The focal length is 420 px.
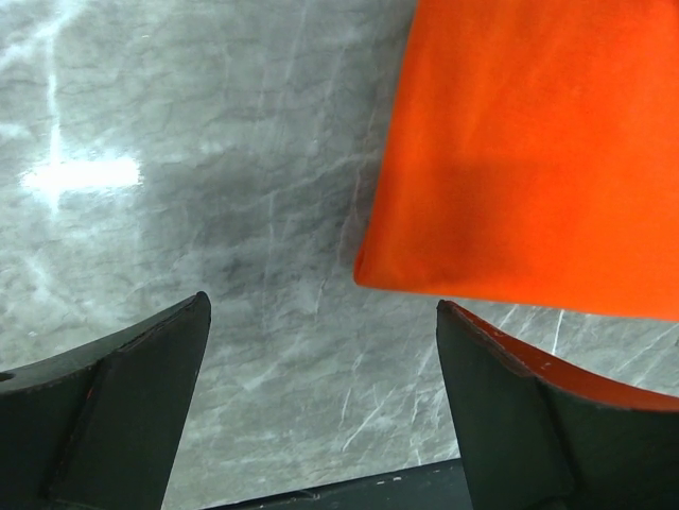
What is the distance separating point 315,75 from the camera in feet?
0.454

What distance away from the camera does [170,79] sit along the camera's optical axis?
0.427 feet

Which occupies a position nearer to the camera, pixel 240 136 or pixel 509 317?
pixel 240 136

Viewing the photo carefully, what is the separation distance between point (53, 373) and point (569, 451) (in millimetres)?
91

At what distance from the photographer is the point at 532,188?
0.163m

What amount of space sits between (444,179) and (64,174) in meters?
0.133

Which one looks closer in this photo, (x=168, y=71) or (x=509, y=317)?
(x=168, y=71)

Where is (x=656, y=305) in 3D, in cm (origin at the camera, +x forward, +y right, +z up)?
(20.2, 15.7, -2.4)

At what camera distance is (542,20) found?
0.446ft

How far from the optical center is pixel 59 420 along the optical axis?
0.071m

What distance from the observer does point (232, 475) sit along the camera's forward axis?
0.753 feet

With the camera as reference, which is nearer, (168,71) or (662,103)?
(168,71)

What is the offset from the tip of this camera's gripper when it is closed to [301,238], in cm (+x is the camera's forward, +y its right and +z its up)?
(1.7, -0.9, 2.5)

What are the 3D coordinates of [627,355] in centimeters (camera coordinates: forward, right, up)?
(25.0, 17.6, -5.9)

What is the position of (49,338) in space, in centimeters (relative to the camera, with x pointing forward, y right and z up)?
(16.6, -11.6, -3.2)

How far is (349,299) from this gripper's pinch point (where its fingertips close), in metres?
0.039

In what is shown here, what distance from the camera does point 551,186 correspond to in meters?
0.164

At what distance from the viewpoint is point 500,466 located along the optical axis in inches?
3.54

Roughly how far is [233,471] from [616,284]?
21.8cm

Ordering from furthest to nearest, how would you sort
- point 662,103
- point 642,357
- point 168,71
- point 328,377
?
point 642,357
point 328,377
point 662,103
point 168,71

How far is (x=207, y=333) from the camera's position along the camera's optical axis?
0.149 m

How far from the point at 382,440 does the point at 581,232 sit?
15.5 centimetres

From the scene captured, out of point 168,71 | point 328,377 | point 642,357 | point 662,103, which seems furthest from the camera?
point 642,357

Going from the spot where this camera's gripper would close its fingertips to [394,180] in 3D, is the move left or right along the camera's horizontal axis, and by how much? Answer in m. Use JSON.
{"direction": "right", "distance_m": 0.027}

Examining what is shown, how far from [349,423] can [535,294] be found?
11.8 centimetres

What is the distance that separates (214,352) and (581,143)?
17.4 centimetres

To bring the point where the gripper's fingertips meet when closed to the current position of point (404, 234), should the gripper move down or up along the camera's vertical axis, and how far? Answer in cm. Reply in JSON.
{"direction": "up", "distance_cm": 2.7}
